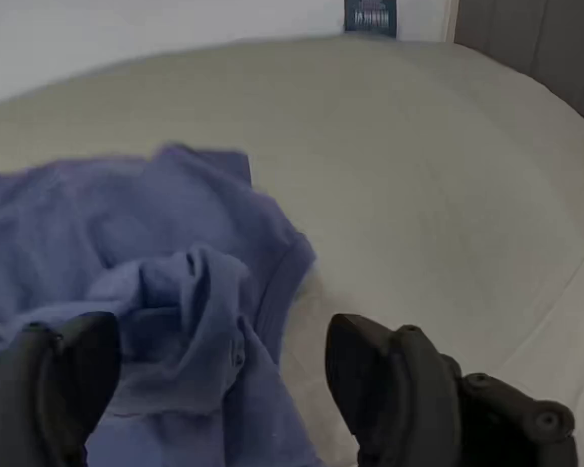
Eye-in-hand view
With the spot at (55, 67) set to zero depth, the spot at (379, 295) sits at -31.8 cm.
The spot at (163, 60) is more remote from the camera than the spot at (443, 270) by 33.9 cm.
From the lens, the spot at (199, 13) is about 55.6 cm away.
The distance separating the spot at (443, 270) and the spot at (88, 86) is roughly 74.2 cm.
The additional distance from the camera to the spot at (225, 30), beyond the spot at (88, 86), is 13.0 cm.
